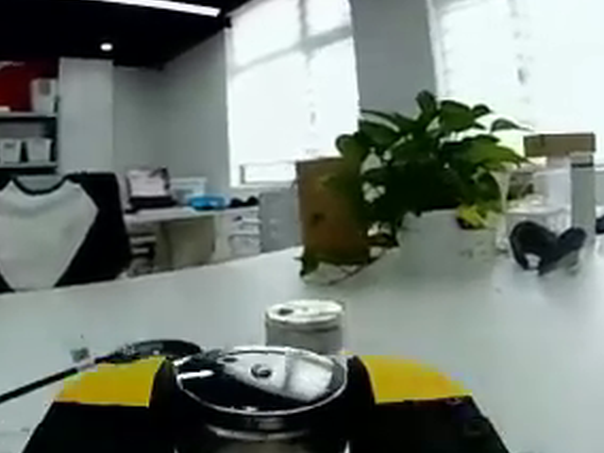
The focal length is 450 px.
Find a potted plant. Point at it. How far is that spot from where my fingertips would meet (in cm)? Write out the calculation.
Where the fingertips would meet: at (256, 335), depth ≈ 12.4 cm
Potted plant: at (424, 177), depth ≈ 83.1 cm
Forward = object depth − fingertip depth = 83.1 − 12.4 = 70.7 cm
Right of the fingertips ≈ 31.1 cm
Down from the fingertips ≈ -2.3 cm
Straight-line distance = √(forward² + right² + down²) = √(70.7² + 31.1² + (-2.3)²) = 77.3 cm
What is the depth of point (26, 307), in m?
0.70
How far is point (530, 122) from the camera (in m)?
2.09
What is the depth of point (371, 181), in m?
0.89
